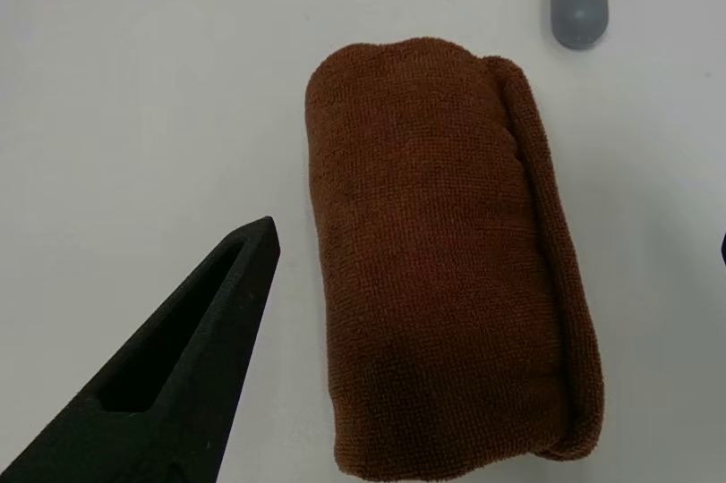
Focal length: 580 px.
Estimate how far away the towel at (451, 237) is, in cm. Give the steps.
Real size ≈ 12.9 cm
Edges: (432, 38), (473, 469)
Size in the image = √((473 - 432)² + (469 - 38)²) = 433 px
Depth = focal length × real size / size in the image = 580 × 12.9 / 433 = 17.3 cm
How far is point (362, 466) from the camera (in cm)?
14.8
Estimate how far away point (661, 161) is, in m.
0.245
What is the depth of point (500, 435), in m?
0.151
